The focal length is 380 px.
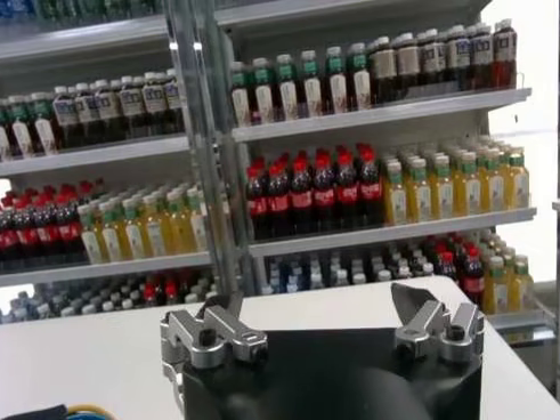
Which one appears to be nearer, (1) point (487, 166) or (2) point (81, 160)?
(1) point (487, 166)

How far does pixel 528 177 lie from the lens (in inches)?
42.29

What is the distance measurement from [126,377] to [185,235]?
76.6cm

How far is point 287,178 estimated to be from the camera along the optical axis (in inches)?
46.74

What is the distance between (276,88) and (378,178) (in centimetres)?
41.9

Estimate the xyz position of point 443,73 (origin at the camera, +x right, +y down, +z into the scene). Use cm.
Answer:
(48.7, -40.7, 109.3)

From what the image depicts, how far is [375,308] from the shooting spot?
0.545 metres

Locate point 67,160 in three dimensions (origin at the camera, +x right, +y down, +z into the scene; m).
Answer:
(-0.650, -0.152, 1.214)

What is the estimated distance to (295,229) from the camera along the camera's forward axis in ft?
3.924

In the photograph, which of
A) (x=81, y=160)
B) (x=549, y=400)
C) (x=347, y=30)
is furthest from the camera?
(x=347, y=30)

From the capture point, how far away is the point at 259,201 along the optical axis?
117.5 cm

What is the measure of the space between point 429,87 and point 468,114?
39.4 cm

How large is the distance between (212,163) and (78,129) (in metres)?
0.504

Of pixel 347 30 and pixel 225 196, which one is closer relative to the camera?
pixel 225 196

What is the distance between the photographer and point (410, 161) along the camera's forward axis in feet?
3.731

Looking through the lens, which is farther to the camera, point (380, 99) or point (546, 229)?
point (546, 229)

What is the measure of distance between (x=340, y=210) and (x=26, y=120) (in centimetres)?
102.6

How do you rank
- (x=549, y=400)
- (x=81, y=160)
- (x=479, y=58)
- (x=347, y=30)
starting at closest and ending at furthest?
(x=549, y=400) < (x=479, y=58) < (x=81, y=160) < (x=347, y=30)

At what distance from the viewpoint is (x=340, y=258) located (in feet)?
4.394

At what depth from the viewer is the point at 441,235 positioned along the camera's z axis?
4.252 ft

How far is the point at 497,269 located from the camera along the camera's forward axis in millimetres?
1111

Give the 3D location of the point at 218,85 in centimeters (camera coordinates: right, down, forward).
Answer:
(-17.7, -36.4, 112.3)

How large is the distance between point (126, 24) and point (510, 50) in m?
1.126
